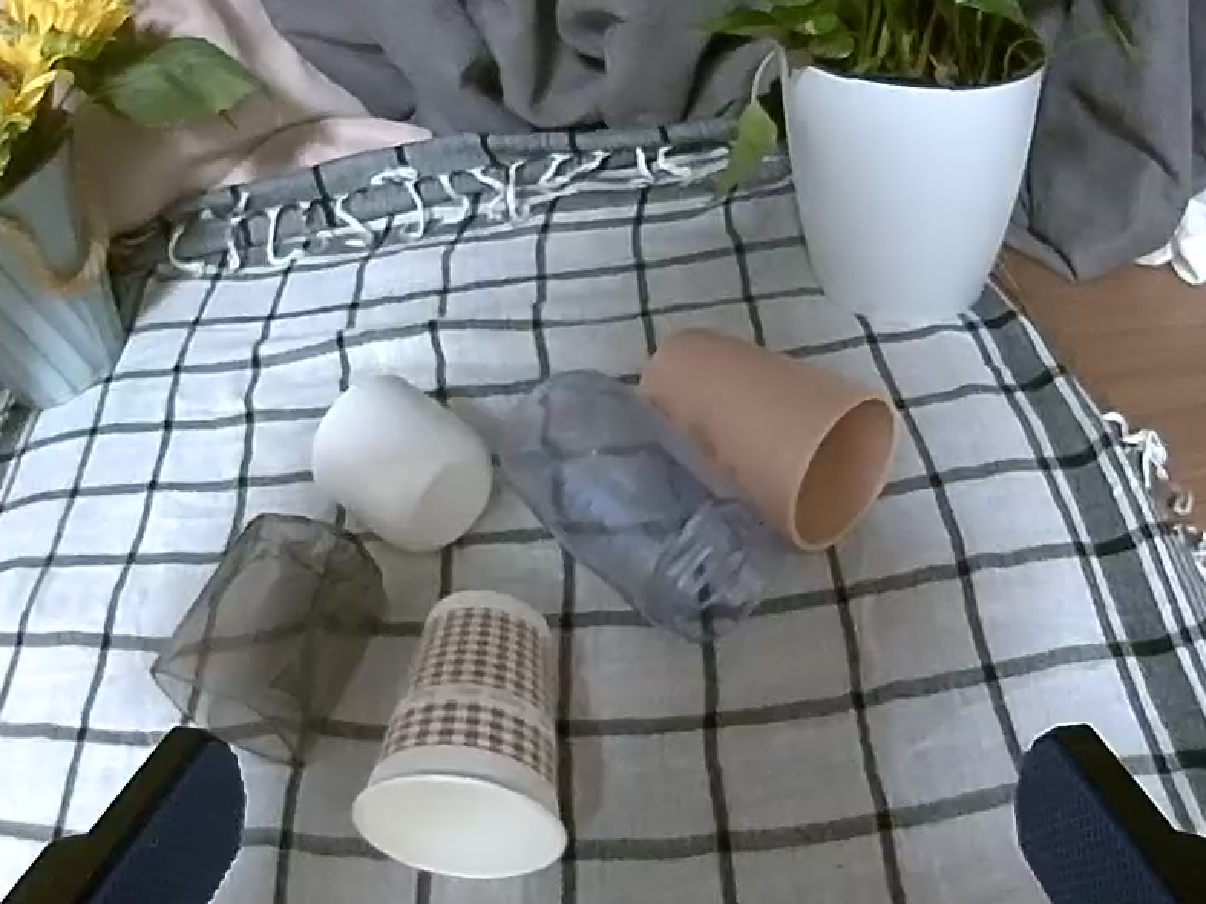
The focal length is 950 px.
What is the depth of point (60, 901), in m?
0.070
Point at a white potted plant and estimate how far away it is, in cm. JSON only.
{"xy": [906, 49], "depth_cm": 44.6}
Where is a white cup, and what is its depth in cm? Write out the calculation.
Pixel: (403, 465)
Edge pixels: (331, 408), (475, 522)
Size in the image = √((475 − 331)² + (522 − 408)²) = 184 px
Physical size ≈ 8.4 cm
Depth = focal length × physical size ÷ size in the image = 950 × 8.4 ÷ 184 = 43.4 cm
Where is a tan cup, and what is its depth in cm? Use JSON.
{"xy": [805, 443], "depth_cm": 36.8}
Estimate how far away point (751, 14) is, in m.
0.415
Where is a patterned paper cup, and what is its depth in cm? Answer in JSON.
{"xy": [463, 797], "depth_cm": 28.7}
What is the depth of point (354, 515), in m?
0.422
